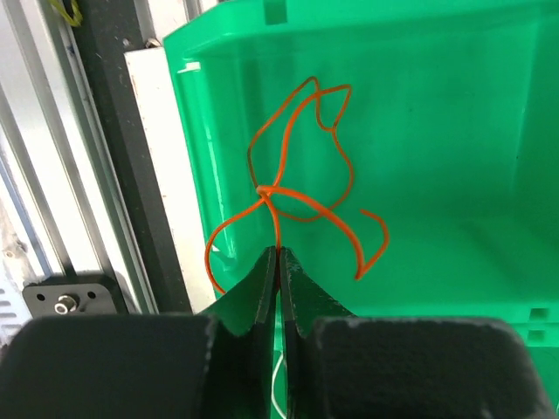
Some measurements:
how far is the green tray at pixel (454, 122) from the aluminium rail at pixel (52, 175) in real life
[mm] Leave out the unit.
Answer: 238
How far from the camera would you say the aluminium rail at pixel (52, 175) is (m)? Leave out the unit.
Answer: 0.215
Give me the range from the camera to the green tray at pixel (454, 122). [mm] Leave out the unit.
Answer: 174
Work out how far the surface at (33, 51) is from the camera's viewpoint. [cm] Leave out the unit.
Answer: 18.7
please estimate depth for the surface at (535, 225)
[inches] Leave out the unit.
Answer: 6.7
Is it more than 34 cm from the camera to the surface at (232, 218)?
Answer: no
